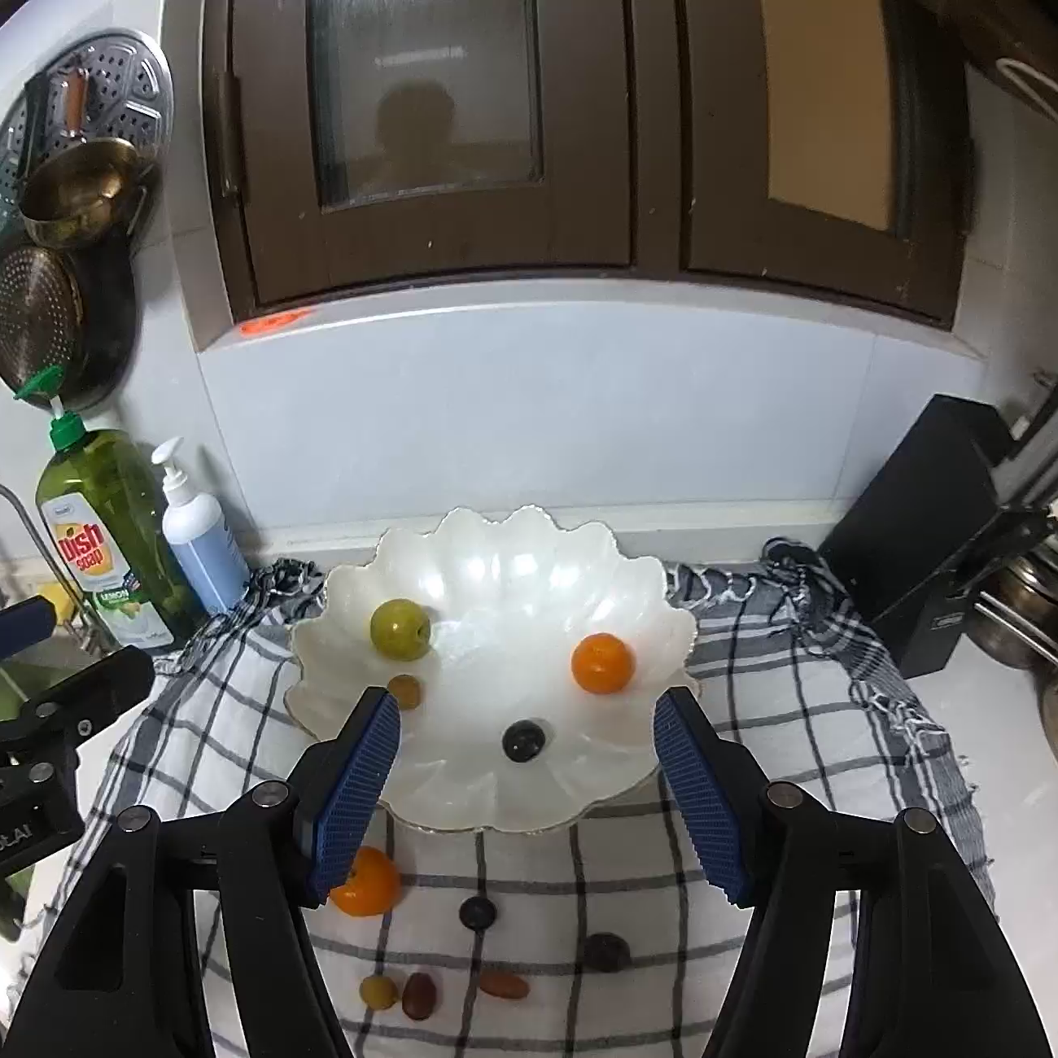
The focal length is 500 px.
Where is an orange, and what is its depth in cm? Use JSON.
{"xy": [602, 662], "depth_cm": 34.9}
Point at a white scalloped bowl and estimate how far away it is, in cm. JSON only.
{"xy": [512, 592], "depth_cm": 43.5}
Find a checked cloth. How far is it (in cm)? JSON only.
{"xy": [797, 681], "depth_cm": 36.8}
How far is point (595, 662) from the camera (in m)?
0.350
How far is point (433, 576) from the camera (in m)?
0.431
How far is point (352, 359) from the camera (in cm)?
35.4
